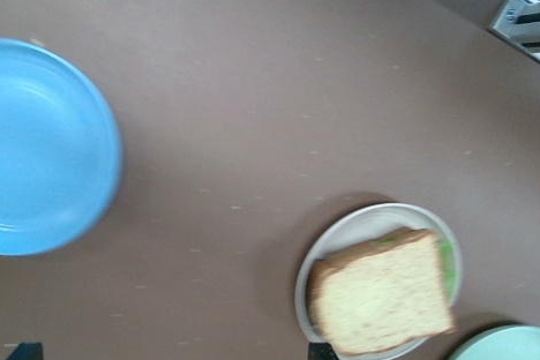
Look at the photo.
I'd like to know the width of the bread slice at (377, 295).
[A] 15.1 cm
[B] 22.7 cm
A
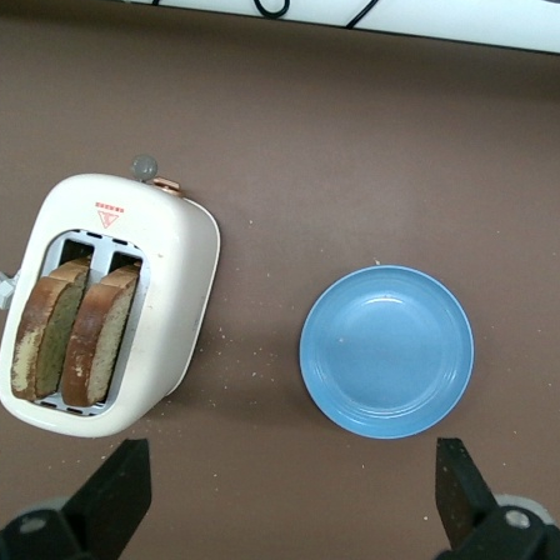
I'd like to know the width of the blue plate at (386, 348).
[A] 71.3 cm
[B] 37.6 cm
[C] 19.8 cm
C
